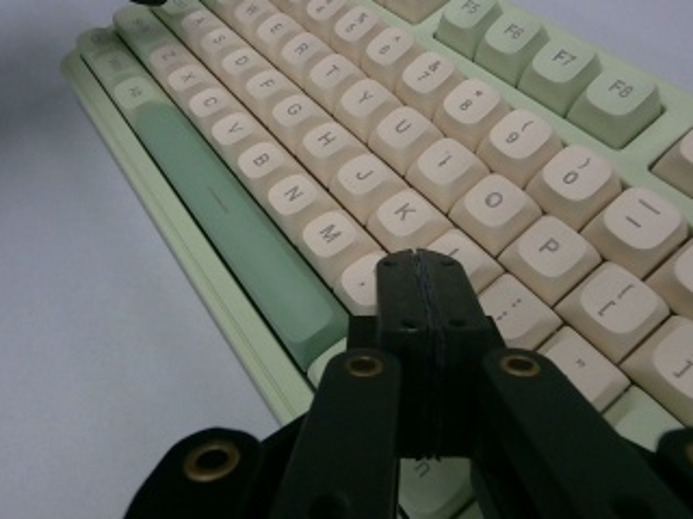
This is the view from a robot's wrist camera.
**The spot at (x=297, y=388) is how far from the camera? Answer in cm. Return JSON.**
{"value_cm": 12}

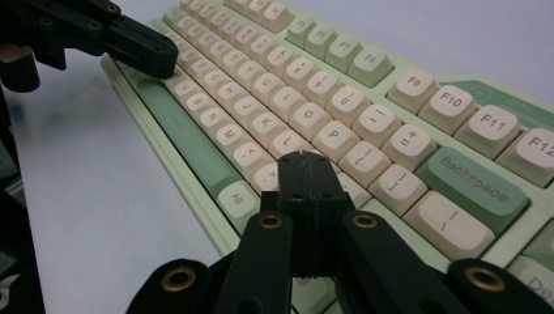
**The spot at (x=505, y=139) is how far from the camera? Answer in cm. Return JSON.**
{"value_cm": 11}

